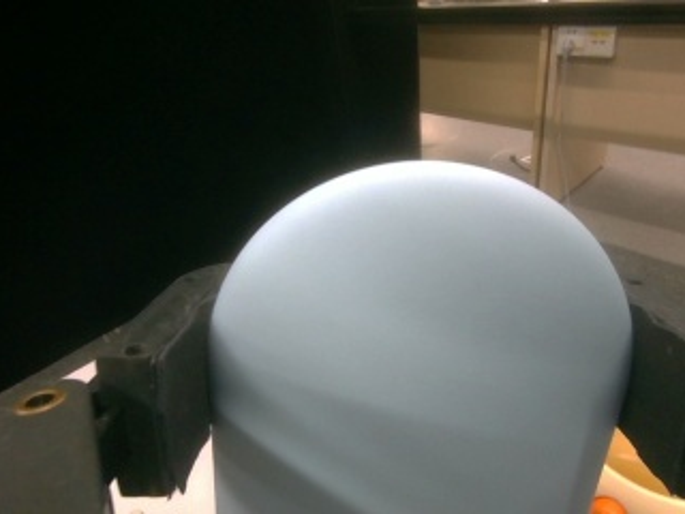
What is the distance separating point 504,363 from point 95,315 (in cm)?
124.6

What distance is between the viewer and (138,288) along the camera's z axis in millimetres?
1212

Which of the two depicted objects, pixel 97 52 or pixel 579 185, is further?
pixel 579 185

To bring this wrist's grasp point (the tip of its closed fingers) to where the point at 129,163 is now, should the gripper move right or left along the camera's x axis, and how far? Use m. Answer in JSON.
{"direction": "left", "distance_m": 0.513}

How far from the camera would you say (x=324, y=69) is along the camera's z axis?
139.9 centimetres

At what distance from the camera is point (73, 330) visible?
3.672 feet

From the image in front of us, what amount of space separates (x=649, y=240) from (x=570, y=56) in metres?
0.706

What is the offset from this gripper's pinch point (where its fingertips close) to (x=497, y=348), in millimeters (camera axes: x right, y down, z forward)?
(11, 8, -37)

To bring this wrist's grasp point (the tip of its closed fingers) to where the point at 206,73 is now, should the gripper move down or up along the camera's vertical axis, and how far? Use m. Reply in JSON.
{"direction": "up", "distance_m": 0.473}

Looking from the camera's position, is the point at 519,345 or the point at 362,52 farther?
the point at 362,52

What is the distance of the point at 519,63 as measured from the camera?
1529 millimetres

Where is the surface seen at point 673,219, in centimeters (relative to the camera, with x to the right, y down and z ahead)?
(123.6, -14.0, 167.3)

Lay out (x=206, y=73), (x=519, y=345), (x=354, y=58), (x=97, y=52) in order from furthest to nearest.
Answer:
1. (x=354, y=58)
2. (x=206, y=73)
3. (x=97, y=52)
4. (x=519, y=345)

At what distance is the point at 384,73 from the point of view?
4.393ft

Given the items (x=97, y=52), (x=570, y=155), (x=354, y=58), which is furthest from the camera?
(x=570, y=155)

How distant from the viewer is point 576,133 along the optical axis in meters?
1.558

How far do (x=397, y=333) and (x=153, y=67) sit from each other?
1.212 metres

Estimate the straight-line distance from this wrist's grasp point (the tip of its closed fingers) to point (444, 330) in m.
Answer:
0.037

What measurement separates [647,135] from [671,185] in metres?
0.589

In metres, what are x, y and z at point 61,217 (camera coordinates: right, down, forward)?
(-0.609, -0.086, 1.032)

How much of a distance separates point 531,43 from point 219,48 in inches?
38.43

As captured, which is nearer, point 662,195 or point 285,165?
point 285,165

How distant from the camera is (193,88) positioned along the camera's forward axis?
1.184m

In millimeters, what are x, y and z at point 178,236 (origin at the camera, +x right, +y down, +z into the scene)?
(-434, -54, 1259)

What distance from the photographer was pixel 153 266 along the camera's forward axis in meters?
1.227

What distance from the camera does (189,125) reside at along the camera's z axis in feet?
3.944

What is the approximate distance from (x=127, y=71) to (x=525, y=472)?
1205 mm
